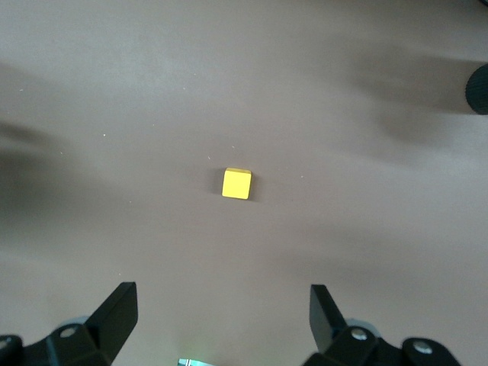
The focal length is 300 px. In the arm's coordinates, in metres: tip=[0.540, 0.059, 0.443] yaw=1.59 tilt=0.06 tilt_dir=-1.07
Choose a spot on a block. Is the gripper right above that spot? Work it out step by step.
Block: at (237, 184)
Going straight down, the gripper lands at: (250, 185)
Gap right in the image ≈ -0.023 m
Gap up in the image ≈ 0.000 m
Image right, in the arm's axes = (cos(yaw), sin(yaw)) = (cos(1.59), sin(1.59)) = (-0.019, 1.000)
Image up, in the arm's axes = (-sin(yaw), cos(yaw)) = (-1.000, -0.019)
Move = gap right · image right + gap up · image up = -0.023 · (-0.019, 1.000) + 0.000 · (-1.000, -0.019) = (0.000, -0.023) m
New position = tip + move = (0.540, 0.059) + (0.000, -0.023) = (0.540, 0.036) m
Distance to move = √(0.000² + (-0.023)²) = 0.023 m
Lined up (within 0.02 m)? 0.023 ≥ 0.02, so no
